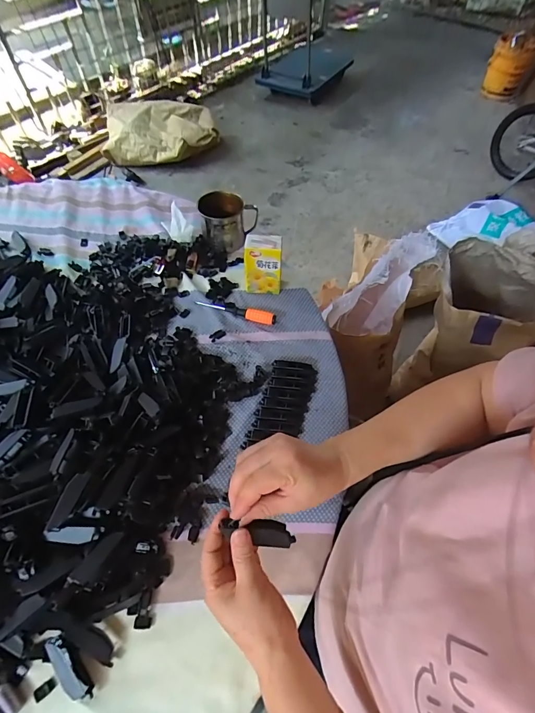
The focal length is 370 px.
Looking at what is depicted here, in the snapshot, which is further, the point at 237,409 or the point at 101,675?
the point at 237,409

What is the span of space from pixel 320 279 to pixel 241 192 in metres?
0.880

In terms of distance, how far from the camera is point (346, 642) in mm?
370

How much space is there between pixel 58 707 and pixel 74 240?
0.782 meters

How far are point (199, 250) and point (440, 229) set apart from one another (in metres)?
1.857

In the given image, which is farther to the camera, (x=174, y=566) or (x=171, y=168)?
(x=171, y=168)

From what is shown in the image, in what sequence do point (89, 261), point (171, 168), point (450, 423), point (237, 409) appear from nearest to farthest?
point (450, 423), point (237, 409), point (89, 261), point (171, 168)

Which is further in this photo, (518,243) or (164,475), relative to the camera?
(518,243)

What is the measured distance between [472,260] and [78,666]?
1.345 m

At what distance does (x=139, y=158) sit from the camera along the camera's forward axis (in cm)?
241.1

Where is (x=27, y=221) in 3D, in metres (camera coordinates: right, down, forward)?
(-0.546, -0.308, 0.845)

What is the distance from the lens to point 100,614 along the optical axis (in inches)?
17.36

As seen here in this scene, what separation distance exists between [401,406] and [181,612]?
0.364 meters

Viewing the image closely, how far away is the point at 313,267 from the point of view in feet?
6.482

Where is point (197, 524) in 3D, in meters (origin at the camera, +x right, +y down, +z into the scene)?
(-0.093, 0.226, 0.499)

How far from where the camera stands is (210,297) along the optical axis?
28.39 inches

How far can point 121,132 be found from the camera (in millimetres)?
2366

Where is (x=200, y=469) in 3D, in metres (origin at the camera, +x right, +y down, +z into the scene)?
(-0.097, 0.164, 0.536)

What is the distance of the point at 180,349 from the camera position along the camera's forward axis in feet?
2.096

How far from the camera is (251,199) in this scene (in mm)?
2307

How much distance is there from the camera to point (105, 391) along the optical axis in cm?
55.2

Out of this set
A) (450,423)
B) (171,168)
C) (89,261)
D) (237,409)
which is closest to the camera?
(450,423)

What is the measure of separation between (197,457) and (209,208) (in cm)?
52.6
